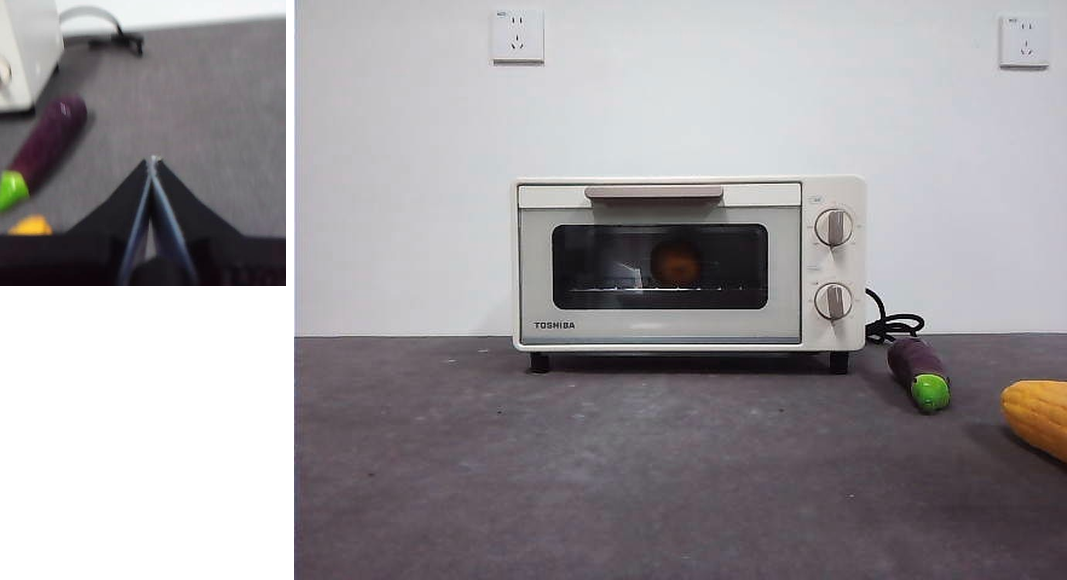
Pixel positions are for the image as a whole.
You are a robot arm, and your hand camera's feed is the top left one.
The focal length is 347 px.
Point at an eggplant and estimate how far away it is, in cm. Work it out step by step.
Location: (44, 148)
Edges: (23, 144), (56, 166)
Apparent size = √((56 − 23)² + (166 − 144)²) = 40 px
Actual size ≈ 3.8 cm
Depth = focal length × actual size ÷ apparent size = 347 × 3.8 ÷ 40 = 33.0 cm
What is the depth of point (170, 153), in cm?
36.7
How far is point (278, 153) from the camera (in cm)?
35.9
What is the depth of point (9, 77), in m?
0.40
